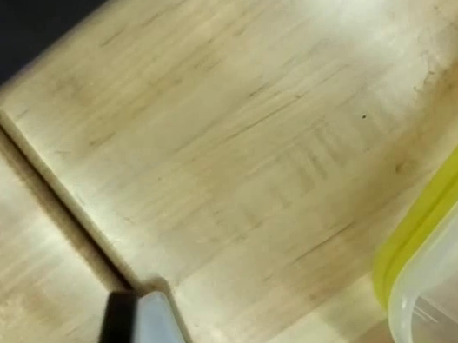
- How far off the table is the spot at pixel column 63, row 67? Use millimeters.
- 0 millimetres.
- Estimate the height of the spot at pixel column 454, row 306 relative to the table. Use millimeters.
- 16 millimetres.
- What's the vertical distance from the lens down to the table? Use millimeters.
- 308 millimetres.
